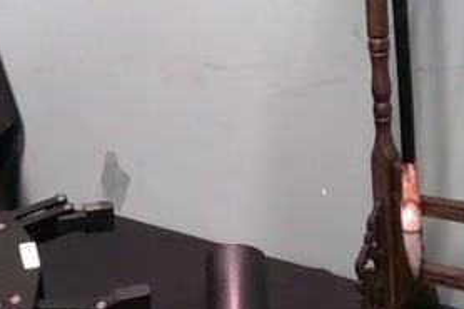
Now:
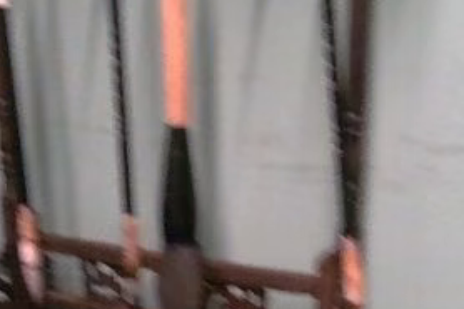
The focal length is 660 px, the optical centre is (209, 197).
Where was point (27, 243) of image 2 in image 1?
[411, 207]
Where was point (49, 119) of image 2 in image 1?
[421, 65]
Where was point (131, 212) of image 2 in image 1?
out of view
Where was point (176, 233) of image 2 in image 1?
out of view
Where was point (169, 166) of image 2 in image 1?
out of view
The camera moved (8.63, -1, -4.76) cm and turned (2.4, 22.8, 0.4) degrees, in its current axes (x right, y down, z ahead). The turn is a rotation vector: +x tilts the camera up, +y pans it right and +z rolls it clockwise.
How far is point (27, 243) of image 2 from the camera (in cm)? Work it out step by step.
In image 1: (411, 207)
Lens distortion: small
Without the rotation = (411, 207) rotated by (-2.4, -22.8, -0.4) degrees = (142, 234)
Disparity in x = 142 − 27 = 115 px
Pixels from centre = 142 − 209 = -67 px
Depth = (focal length × move right − pixels from centre × move ahead) ÷ disparity = (660 × 8.63 − (-67) × (-4.76)) ÷ 115 = (5695.8 − 318.92) ÷ 115 = 5376.88 ÷ 115 = 46.8 cm
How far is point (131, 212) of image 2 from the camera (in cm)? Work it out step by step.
In image 1: out of view, so can't triangulate
Depth by eye ≈ 42.6 cm
